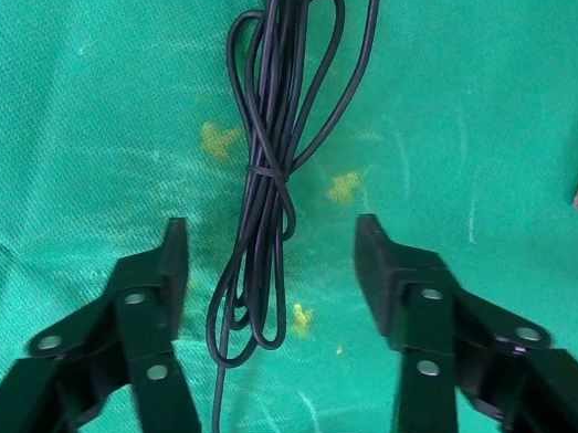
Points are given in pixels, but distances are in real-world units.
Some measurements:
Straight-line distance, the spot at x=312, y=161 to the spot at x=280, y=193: 2.8 cm.
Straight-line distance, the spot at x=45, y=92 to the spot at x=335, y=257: 12.5 cm.
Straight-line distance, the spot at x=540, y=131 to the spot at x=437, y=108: 6.0 cm.
